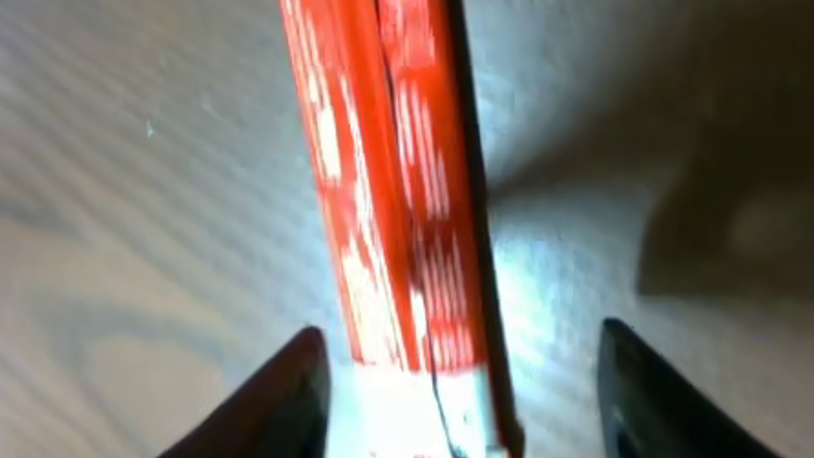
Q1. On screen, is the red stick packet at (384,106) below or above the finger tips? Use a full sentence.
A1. In the image, the red stick packet at (384,106) is above the finger tips.

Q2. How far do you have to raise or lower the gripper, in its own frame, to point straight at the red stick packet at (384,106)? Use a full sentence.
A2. The up/down offset of the red stick packet at (384,106) from the tool axis, in the tool frame, is 3.8cm up.

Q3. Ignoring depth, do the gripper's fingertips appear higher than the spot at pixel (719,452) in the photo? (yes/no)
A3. Yes.

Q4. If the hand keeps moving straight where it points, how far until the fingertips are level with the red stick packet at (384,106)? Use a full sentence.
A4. The along-axis distance from the fingertips to the red stick packet at (384,106) works out to 2.0cm.

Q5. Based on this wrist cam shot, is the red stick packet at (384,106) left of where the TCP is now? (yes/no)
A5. yes

